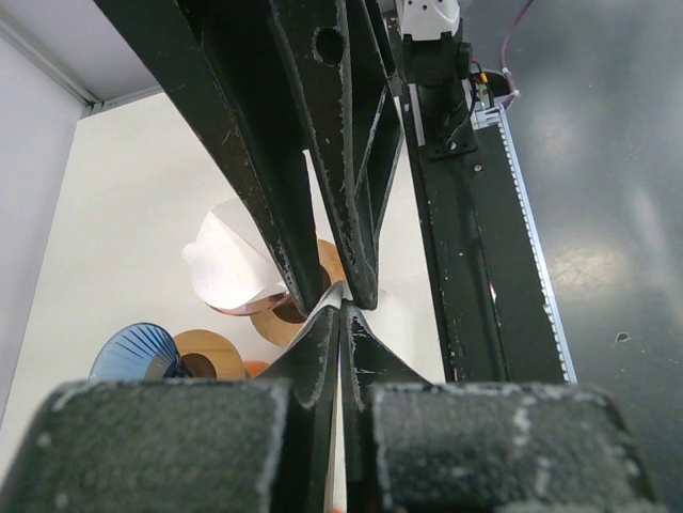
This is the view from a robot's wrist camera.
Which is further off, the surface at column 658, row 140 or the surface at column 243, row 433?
surface at column 658, row 140

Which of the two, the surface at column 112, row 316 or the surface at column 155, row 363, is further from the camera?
surface at column 112, row 316

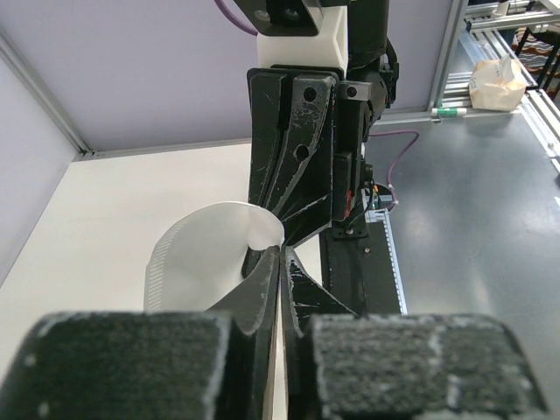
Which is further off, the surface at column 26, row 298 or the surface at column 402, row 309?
surface at column 26, row 298

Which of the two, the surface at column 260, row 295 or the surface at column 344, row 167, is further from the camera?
surface at column 344, row 167

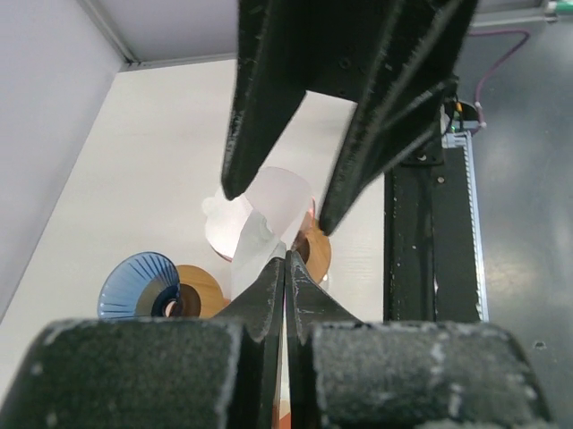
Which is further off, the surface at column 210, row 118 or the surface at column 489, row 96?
surface at column 210, row 118

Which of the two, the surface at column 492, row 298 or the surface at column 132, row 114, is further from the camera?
surface at column 132, row 114

